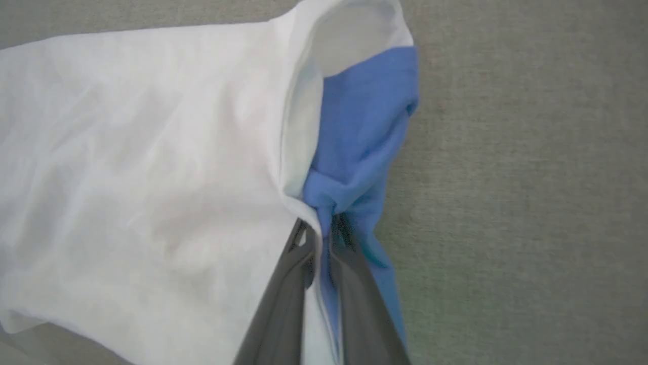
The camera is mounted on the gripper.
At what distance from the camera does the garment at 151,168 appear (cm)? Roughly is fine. 15 centimeters.
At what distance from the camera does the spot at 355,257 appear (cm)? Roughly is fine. 8 centimeters.
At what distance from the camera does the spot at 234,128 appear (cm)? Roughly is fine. 14 centimeters.
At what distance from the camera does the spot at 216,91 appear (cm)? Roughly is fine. 14 centimeters.
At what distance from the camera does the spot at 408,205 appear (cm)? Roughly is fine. 12 centimeters.
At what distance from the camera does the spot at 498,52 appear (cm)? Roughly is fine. 13 centimeters.
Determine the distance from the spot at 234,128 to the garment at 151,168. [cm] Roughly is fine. 6 centimeters.
